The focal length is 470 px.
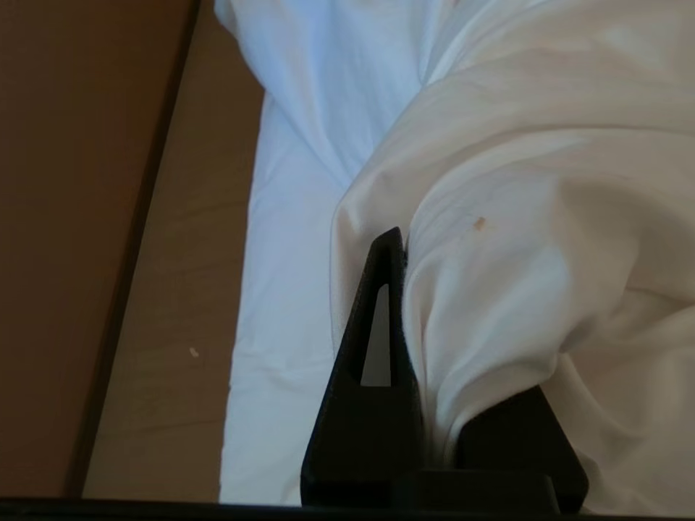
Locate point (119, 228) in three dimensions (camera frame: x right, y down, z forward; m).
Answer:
(-0.624, -0.088, 1.326)

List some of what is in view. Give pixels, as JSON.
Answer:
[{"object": "duvet", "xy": [525, 289]}]

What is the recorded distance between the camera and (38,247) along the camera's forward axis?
1083mm

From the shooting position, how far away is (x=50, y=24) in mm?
1258

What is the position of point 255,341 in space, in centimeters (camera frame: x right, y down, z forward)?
(-7.7, 6.9, 40.3)

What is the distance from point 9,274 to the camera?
100.6cm

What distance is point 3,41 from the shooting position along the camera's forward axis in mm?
1119

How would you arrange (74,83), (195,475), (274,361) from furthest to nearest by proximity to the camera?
(74,83) > (195,475) > (274,361)

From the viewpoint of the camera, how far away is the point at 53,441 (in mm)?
1016

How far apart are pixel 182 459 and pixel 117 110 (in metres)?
1.014

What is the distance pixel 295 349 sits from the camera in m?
0.374

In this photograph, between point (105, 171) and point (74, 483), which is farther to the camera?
point (105, 171)

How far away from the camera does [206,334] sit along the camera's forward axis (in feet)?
3.708

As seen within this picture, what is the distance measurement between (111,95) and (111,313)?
65.1 centimetres

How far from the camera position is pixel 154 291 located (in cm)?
125.5

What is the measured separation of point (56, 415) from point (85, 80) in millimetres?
880

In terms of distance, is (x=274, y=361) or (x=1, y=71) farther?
(x=1, y=71)

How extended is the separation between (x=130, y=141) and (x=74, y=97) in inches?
7.70
